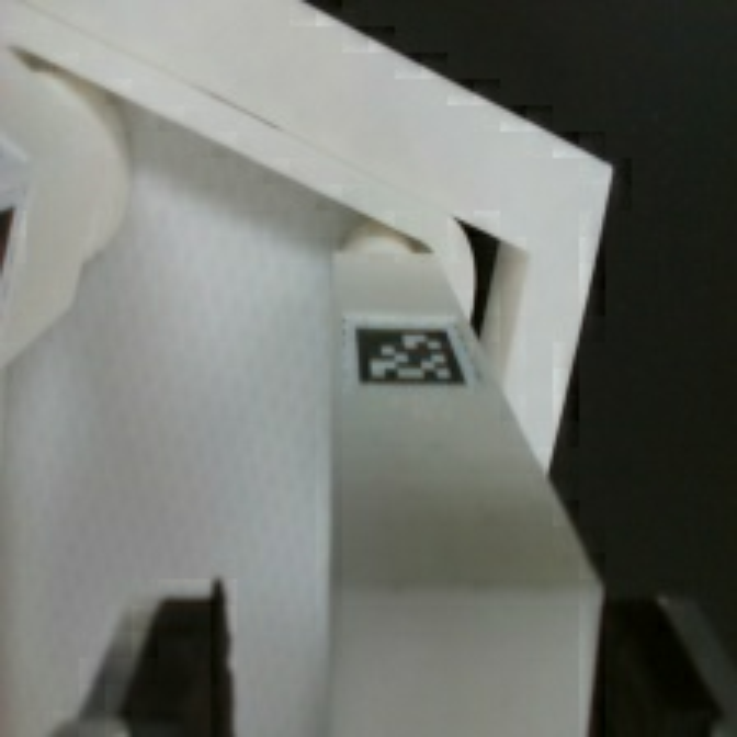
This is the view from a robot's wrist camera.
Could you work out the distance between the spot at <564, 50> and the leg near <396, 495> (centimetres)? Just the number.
14.1
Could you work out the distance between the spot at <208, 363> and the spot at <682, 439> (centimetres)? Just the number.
18.0
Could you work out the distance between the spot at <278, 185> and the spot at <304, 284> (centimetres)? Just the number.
2.1
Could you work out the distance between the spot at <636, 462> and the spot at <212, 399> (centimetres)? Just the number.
16.2
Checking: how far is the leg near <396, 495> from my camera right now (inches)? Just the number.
2.8
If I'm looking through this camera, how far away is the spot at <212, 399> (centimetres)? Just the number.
18.8
